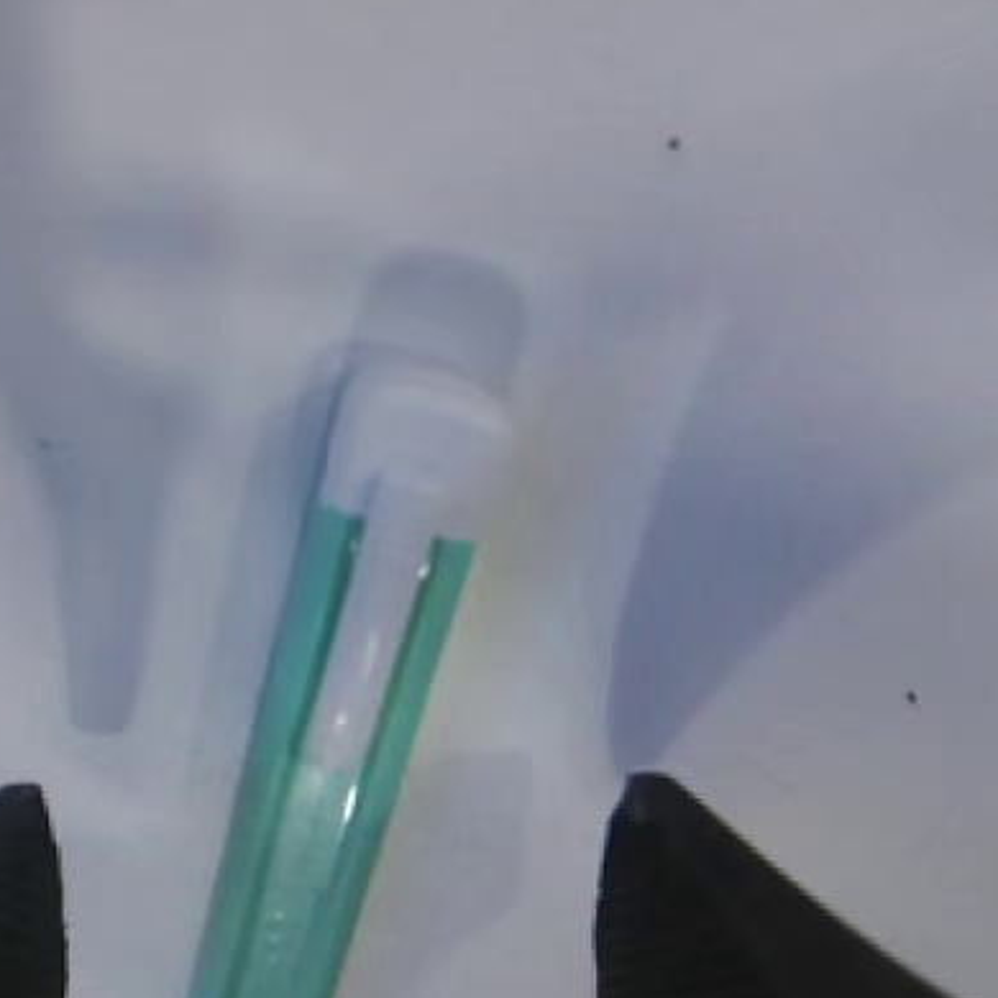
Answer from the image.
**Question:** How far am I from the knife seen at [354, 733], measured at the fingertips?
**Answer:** 1.1 centimetres.

